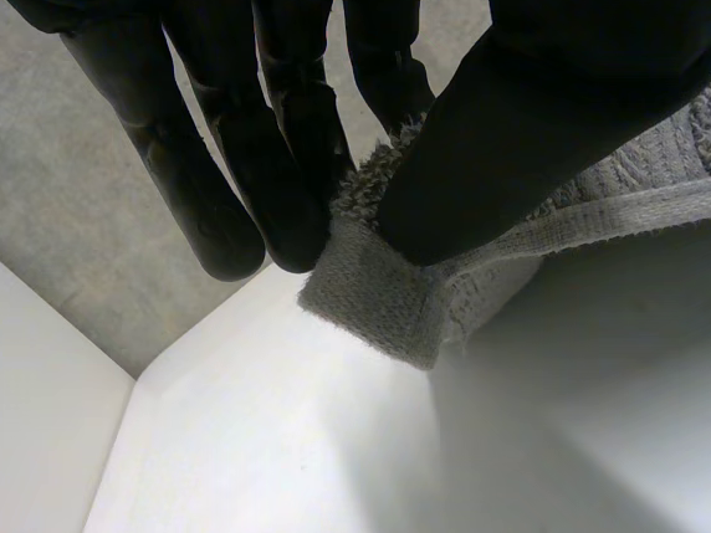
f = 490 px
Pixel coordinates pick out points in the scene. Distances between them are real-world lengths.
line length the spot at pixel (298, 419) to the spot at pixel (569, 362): 184 mm
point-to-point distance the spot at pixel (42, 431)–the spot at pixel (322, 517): 368 mm
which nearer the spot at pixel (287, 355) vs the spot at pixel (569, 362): the spot at pixel (569, 362)
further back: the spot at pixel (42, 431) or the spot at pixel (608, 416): the spot at pixel (42, 431)
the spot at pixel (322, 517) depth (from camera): 243 mm
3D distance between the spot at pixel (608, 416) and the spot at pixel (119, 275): 633 mm
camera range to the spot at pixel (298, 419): 329 mm
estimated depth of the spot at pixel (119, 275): 662 mm
